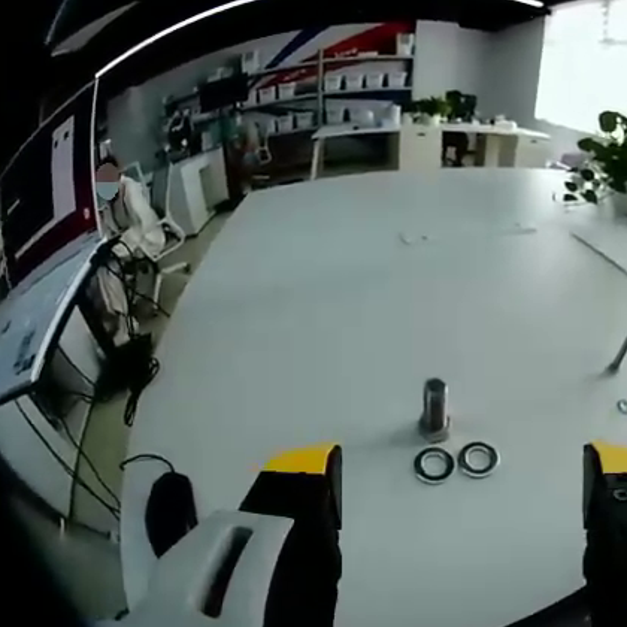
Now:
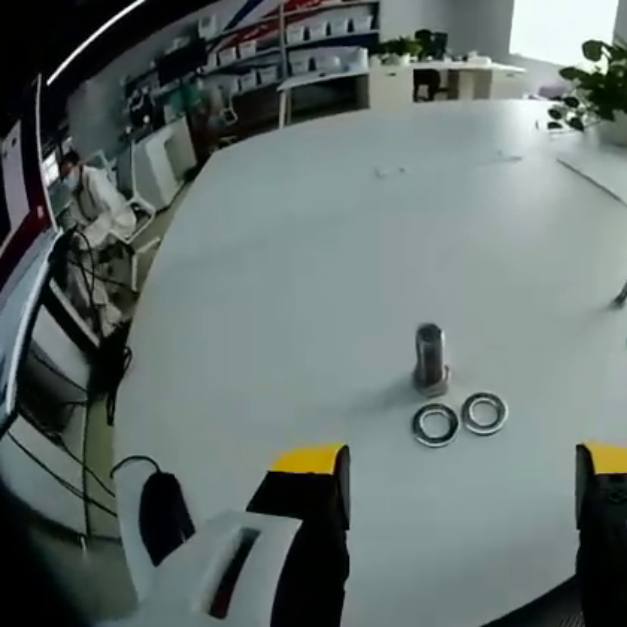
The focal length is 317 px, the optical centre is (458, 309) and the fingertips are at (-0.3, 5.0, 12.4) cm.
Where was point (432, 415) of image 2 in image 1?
[432, 457]
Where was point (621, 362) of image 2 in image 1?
[610, 422]
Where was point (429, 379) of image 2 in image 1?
[433, 426]
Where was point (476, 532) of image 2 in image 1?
[463, 559]
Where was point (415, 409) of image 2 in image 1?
[418, 451]
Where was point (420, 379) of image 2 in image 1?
[425, 426]
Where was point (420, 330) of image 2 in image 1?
[428, 383]
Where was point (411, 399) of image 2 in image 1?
[415, 442]
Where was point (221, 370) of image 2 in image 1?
[243, 397]
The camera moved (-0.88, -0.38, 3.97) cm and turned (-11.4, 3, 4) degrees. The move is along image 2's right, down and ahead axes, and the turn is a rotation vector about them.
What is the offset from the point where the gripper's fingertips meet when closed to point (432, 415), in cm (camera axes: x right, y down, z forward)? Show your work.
Match in image 1: (432, 457)
Lens distortion: too large to triangulate
Depth by eye: about 24.0 cm
Right of the camera: about -2.0 cm
Down from the camera: about 8.4 cm
From the fingertips = (right, down, depth) - fingertips = (-2.0, 8.4, 24.0) - (-0.3, 5.0, 12.4) = (-1.7, 3.4, 11.6) cm
Between the fingers? no
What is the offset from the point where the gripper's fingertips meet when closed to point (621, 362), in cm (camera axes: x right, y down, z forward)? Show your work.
Match in image 1: (610, 422)
Lens distortion: too large to triangulate
Depth by eye: about 27.9 cm
Right of the camera: about 16.1 cm
Down from the camera: about 5.2 cm
From the fingertips = (right, down, depth) - fingertips = (16.1, 5.2, 27.9) - (-0.3, 5.0, 12.4) = (16.4, 0.2, 15.5) cm
Between the fingers? no
